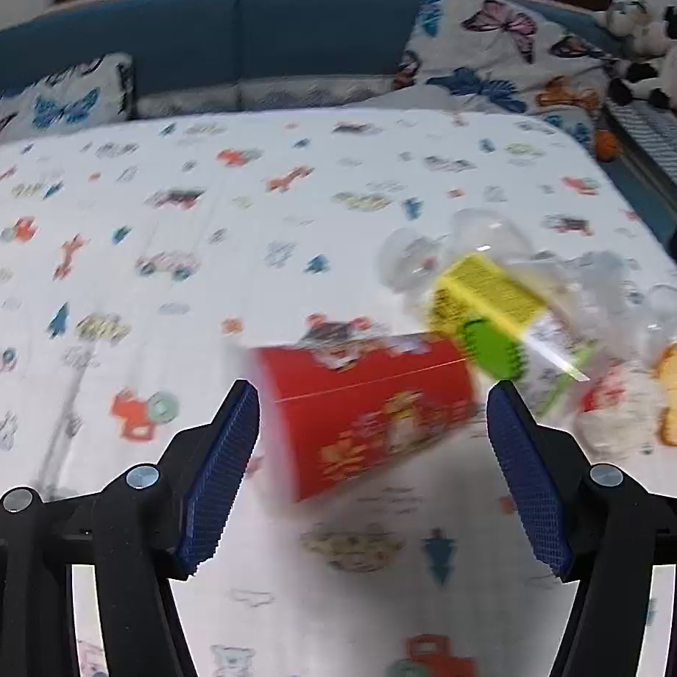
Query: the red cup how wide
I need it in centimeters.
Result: 6.1
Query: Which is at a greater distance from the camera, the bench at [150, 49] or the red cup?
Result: bench
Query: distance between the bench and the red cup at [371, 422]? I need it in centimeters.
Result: 125.0
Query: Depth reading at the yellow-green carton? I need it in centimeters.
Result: 25.6
